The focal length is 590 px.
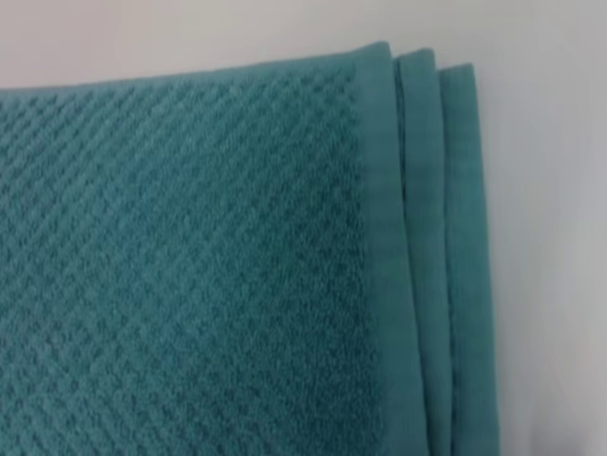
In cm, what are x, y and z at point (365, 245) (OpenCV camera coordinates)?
(2.8, 0.8, 21.2)

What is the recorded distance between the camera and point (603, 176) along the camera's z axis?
0.734 ft

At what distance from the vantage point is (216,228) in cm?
21.4

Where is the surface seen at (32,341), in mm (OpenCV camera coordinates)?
(-90, 42, 210)

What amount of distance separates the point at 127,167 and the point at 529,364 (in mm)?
162

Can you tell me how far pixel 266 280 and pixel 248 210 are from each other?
26 mm

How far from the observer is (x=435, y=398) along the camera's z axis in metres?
0.207

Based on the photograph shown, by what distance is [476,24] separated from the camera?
234 mm

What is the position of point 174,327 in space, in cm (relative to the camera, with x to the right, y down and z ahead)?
(-4.0, 3.7, 20.8)

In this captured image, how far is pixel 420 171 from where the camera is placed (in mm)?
218

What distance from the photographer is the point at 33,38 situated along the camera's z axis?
235mm

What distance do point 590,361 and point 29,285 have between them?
0.665ft

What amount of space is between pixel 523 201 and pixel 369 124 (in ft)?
0.212

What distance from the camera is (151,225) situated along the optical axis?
215mm

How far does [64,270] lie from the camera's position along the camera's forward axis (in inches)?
8.39

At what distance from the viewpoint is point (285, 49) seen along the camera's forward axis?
232 millimetres

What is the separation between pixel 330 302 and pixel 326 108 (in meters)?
0.072
